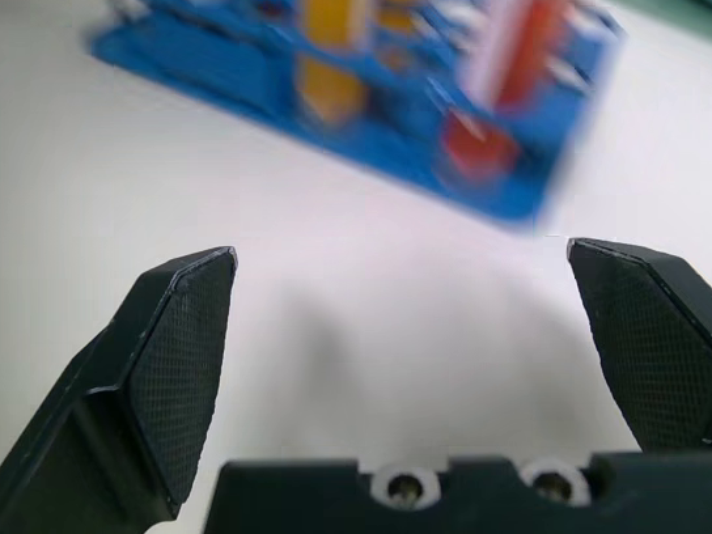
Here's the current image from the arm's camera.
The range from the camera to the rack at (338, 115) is 21.7 centimeters.
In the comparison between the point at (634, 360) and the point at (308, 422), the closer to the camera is the point at (634, 360).
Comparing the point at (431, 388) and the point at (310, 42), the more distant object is the point at (310, 42).
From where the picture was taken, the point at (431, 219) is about 20.1 centimeters away.
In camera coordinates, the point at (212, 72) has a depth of 22.1 centimeters.
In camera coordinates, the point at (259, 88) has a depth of 21.5 centimeters.
